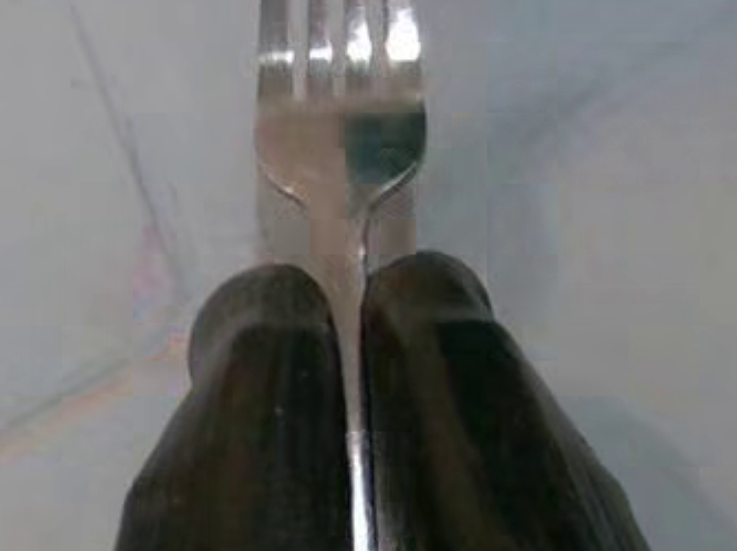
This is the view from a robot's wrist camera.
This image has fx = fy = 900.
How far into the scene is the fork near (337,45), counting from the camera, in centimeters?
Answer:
Close to 13.7 centimeters.
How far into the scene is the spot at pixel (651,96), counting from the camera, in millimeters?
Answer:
Its depth is about 144 millimeters.
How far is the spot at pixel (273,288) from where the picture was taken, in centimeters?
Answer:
It's about 9.1 centimeters away.
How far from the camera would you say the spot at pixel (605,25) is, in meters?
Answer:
Roughly 0.156 meters.
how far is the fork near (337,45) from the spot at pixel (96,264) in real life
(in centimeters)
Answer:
Around 5.0 centimeters.
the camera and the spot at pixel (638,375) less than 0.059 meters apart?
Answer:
No
